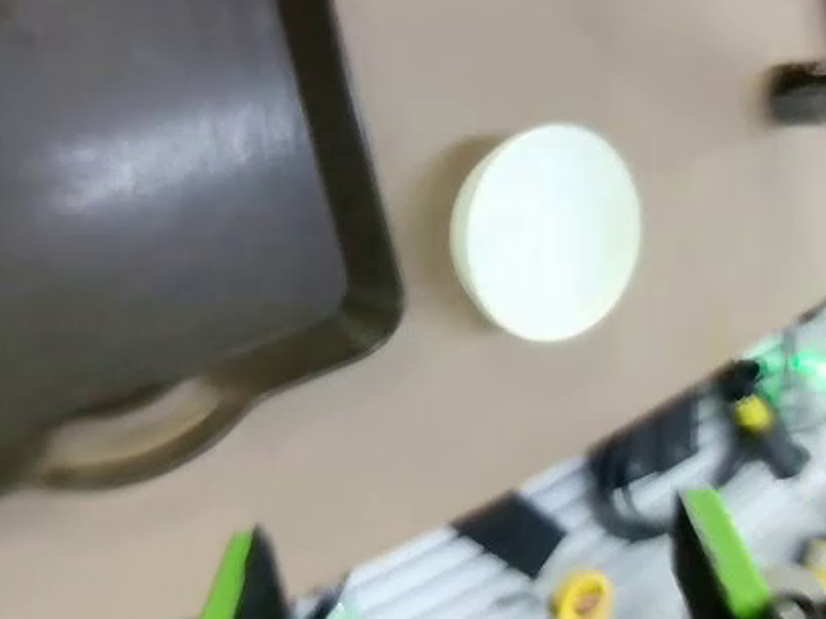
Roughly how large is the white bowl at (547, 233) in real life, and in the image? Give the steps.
True span ≈ 11.0 cm
Edge pixels: (545, 124), (545, 340)
Span in pixels = 340 − 124 = 216 px
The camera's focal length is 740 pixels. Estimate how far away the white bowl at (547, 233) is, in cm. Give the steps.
Distance = focal length × true span / span in pixels = 740 × 11.0 / 216 = 37.7 cm
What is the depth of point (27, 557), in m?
0.29
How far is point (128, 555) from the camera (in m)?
0.32
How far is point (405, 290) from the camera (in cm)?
38.5
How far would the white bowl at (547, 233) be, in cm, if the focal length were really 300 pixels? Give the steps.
Distance = focal length × true span / span in pixels = 300 × 11.0 / 216 = 15.3 cm
